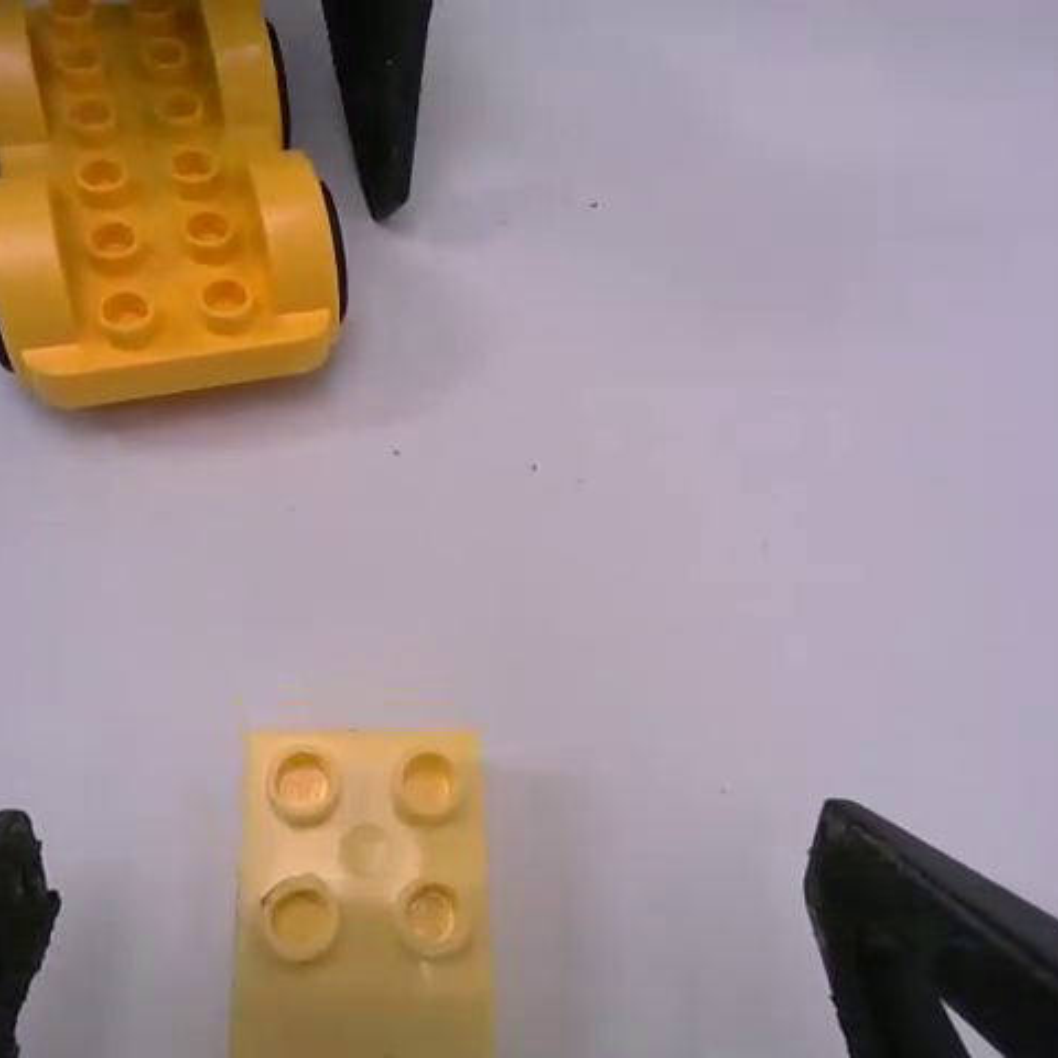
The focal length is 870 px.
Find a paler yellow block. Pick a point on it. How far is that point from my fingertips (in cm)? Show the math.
Where the fingertips would meet: at (427, 856), depth ≈ 9.5 cm
Paler yellow block: at (362, 959), depth ≈ 10.2 cm
Ahead = object depth - fingertip depth = 10.2 - 9.5 = 0.7 cm
Right of the fingertips ≈ -0.8 cm
Down from the fingertips ≈ 1.5 cm
Total distance = √(ahead² + right² + down²) = √(0.7² + (-0.8)² + 1.5²) = 1.8 cm
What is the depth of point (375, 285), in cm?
18.1
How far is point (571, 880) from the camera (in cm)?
13.1
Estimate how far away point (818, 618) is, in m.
0.158
